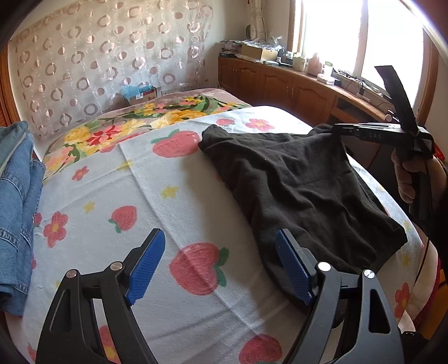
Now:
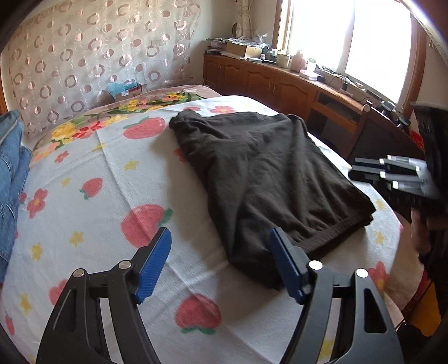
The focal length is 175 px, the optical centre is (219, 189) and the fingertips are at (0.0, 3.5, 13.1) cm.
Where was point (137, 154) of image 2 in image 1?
[174, 177]
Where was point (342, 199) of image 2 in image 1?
[381, 231]
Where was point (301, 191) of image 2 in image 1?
[342, 224]
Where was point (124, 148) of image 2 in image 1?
[156, 169]
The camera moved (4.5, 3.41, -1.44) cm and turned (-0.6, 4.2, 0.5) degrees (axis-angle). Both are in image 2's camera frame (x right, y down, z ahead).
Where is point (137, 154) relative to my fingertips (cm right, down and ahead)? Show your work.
In image 1: (174, 177)
Lens distortion: too large to triangulate
Depth ~ 23.0 cm
Right of the camera ~ -12.0 cm
Down from the camera ~ -5.2 cm
From the fingertips = (right, down, depth) - fingertips = (-12.0, -5.2, 23.0) - (0.0, 3.5, 13.1) = (-12.0, -8.7, 9.9) cm
Would closing now pinch that exact spot? no
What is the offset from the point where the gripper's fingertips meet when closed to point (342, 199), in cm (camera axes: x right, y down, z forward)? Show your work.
In image 1: (381, 231)
Lens distortion: too large to triangulate
Depth ~ 18.7 cm
Right of the camera ~ 16.1 cm
Down from the camera ~ 1.2 cm
From the fingertips = (right, down, depth) - fingertips = (16.1, 1.2, 18.7) - (0.0, 3.5, 13.1) = (16.1, -2.3, 5.6) cm
Would closing now pinch that exact spot? no
